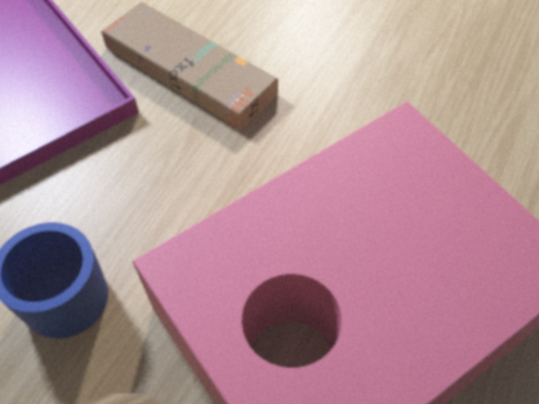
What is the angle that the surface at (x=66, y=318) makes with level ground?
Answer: approx. 87 degrees
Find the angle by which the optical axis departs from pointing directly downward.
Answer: approx. 33 degrees
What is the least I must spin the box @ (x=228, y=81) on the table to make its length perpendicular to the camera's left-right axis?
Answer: approx. 50 degrees
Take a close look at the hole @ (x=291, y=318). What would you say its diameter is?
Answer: approx. 4 centimetres
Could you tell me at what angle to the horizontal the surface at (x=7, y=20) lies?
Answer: approx. 0 degrees
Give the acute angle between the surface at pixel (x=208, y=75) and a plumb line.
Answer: approx. 90 degrees
